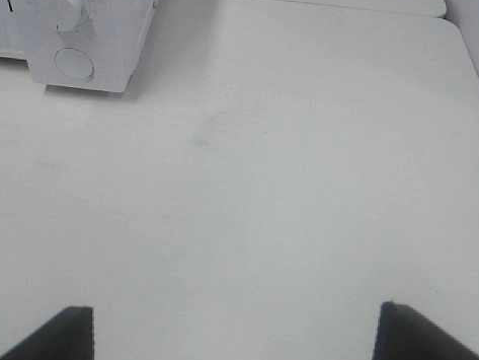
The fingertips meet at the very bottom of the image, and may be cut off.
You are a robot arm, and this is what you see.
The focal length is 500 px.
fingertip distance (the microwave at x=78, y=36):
16.3 in
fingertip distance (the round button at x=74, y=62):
16.9 in
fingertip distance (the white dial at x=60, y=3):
15.3 in
